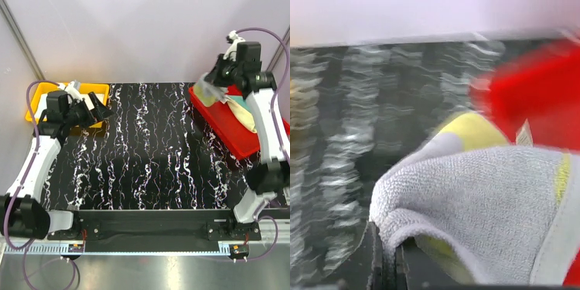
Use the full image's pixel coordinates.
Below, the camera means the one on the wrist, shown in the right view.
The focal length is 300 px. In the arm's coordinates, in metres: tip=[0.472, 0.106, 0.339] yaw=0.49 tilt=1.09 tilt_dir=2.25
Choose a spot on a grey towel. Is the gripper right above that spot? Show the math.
Grey towel: pixel (483, 201)
Where the gripper would land: (468, 240)
Offset right in the picture ≈ 0.044 m
Offset up in the picture ≈ 0.013 m
Picture right, in the arm's axes = (cos(yaw), sin(yaw)) = (cos(0.49), sin(0.49)) = (0.882, 0.471)
Picture up, in the arm's axes = (-sin(yaw), cos(yaw)) = (-0.471, 0.882)
Move = offset right × picture right + offset up × picture up = 0.044 × (0.882, 0.471) + 0.013 × (-0.471, 0.882) = (0.033, 0.032) m
Target = tip + move = (0.472, 0.106) + (0.033, 0.032) = (0.505, 0.138) m
Distance to move = √(0.033² + 0.032²) = 0.046 m
Lined up (within 0.02 m)? 0.046 ≥ 0.02, so no
